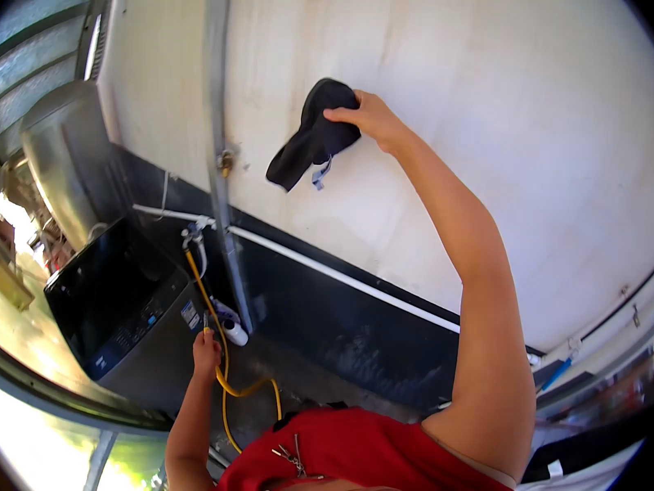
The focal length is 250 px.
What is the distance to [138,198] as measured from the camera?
3.528ft

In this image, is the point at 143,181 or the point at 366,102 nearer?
the point at 366,102

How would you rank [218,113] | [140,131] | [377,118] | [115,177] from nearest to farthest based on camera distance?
[377,118] < [218,113] < [140,131] < [115,177]

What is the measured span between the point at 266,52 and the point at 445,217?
48.7 cm

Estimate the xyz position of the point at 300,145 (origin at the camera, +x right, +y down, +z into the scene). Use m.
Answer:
(-0.044, -0.166, 0.395)

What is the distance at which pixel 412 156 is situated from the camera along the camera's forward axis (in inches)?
12.60

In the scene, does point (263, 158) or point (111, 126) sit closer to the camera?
point (263, 158)

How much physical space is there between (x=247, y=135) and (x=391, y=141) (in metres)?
0.408

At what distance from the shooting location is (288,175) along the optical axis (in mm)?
461

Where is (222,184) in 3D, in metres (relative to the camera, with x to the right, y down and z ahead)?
(-0.317, -0.184, 0.704)

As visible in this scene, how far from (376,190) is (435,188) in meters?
0.211

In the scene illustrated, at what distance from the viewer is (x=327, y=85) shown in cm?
33.3

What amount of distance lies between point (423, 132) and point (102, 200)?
1224mm

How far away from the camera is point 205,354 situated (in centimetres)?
48.6

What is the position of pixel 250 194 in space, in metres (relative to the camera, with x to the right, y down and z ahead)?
(-0.227, -0.151, 0.709)

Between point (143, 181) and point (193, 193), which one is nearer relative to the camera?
point (193, 193)

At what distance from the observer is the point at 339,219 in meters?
0.621

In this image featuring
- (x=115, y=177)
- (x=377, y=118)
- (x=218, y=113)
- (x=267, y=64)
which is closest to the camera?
(x=377, y=118)

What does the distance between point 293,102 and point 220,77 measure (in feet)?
0.755

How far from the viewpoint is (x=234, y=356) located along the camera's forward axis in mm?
2076

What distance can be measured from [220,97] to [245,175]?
0.237 m

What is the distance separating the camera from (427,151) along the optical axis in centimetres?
30.3

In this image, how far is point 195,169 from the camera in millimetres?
769
